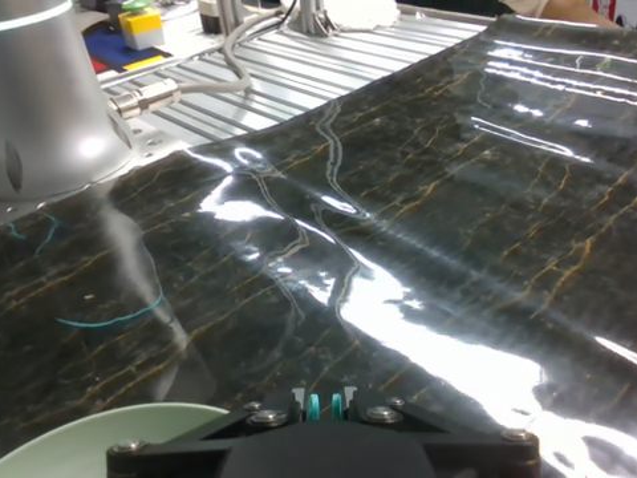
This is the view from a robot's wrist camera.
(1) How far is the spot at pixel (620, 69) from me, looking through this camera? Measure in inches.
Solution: 28.9in
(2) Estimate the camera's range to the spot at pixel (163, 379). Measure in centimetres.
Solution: 38.1cm
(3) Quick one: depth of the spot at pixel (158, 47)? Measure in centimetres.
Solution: 130.4cm
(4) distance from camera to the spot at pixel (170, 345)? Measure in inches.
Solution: 16.0in
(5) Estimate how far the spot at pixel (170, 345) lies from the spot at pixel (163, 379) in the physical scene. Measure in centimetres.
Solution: 3.0cm
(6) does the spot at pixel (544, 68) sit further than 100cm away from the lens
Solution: no
